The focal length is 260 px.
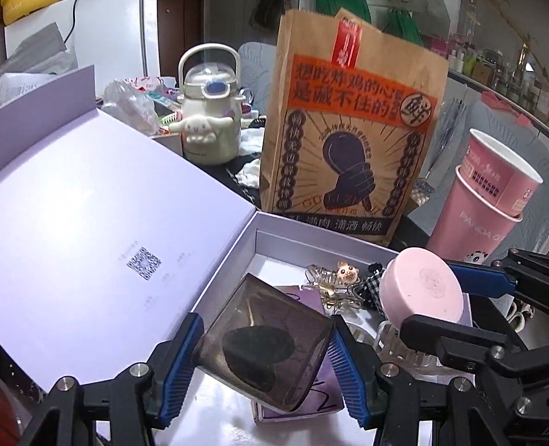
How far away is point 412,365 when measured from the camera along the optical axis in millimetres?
143

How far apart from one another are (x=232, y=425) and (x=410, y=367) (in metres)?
0.135

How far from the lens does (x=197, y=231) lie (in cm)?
19.9

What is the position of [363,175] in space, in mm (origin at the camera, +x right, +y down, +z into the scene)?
(84, -46, 237)

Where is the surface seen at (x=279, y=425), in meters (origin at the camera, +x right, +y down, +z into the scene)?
(0.006, 0.147, 0.151)

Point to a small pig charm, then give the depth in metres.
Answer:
[345, 269], 0.218 metres

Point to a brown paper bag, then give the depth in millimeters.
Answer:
(353, 131), 211 millimeters

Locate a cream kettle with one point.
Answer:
[209, 110]

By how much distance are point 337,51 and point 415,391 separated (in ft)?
0.684

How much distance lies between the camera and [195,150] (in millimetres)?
381

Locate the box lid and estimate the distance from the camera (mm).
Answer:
(70, 234), 144 mm

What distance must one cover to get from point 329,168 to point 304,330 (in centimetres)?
17.1

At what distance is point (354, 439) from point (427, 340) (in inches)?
4.72

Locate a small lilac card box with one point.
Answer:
(318, 401)

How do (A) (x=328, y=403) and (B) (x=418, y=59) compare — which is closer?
(A) (x=328, y=403)

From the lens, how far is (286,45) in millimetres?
162

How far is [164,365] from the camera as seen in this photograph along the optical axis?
72mm

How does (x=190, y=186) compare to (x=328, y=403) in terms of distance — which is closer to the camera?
(x=328, y=403)

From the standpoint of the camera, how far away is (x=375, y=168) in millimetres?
234

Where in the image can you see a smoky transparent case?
(262,346)

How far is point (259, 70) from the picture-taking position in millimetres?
674

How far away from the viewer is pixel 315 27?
150 mm

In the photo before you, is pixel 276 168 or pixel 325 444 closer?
pixel 325 444
